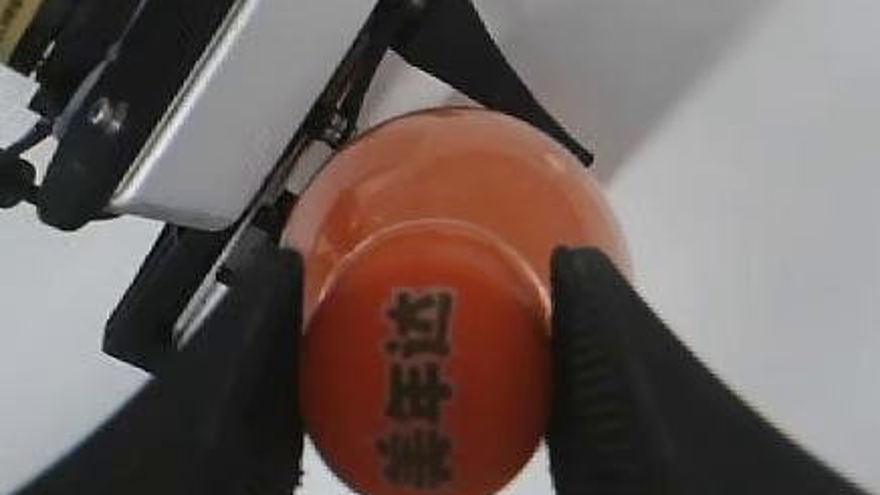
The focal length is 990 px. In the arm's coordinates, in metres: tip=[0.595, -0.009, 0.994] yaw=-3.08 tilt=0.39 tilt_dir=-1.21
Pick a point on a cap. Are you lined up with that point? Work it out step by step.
Cap: pixel (420, 380)
Where the gripper would land: (430, 328)
Gap right in the picture ≈ 0.001 m
Gap up in the picture ≈ -0.002 m
Picture right, in the arm's axes = (cos(yaw), sin(yaw)) = (cos(-3.08), sin(-3.08)) = (-0.998, -0.062)
Picture up, in the arm's axes = (-sin(yaw), cos(yaw)) = (0.062, -0.998)
Move = gap right × picture right + gap up × picture up = 0.001 × (-0.998, -0.062) + (-0.002) × (0.062, -0.998) = (-0.001, 0.002) m
Goal = tip + move = (0.595, -0.009) + (-0.001, 0.002) = (0.594, -0.007) m
Distance to move = √((-0.001)² + 0.002²) = 0.002 m
Lined up (within 0.02 m)? 0.002 < 0.02, so yes
